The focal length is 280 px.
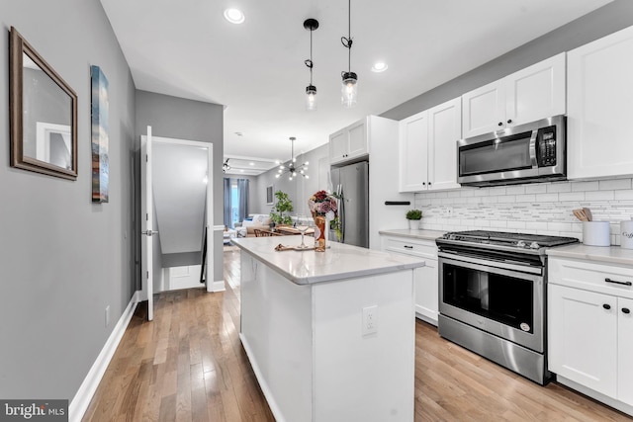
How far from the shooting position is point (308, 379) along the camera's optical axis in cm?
124

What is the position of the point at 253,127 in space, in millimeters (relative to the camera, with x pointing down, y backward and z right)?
(-1608, -5324, -1216)

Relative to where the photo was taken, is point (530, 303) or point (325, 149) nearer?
point (530, 303)

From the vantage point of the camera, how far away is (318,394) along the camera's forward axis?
1.23 m

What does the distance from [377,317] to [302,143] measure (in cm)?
567

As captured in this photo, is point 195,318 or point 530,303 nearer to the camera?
point 530,303

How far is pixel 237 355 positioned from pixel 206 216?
2669mm

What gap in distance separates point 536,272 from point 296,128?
4437 millimetres

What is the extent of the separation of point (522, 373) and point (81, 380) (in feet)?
9.90

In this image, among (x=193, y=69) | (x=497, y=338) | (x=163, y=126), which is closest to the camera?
(x=497, y=338)

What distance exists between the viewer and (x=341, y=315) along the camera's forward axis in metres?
1.28

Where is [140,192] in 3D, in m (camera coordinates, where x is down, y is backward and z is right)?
(-0.25, -3.61, -2.30)

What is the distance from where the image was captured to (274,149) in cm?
725

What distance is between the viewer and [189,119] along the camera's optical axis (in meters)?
3.96

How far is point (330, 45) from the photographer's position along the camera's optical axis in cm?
262

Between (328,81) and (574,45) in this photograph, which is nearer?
(574,45)

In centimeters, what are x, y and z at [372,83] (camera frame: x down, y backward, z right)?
(-159, -343, 70)

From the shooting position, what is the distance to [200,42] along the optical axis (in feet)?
8.46

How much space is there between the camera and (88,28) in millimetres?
1896

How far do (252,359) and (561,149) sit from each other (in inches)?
113

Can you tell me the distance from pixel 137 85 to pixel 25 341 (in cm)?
338

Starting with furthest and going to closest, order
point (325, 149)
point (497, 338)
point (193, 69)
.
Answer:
point (325, 149) → point (193, 69) → point (497, 338)

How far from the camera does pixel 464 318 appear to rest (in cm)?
246
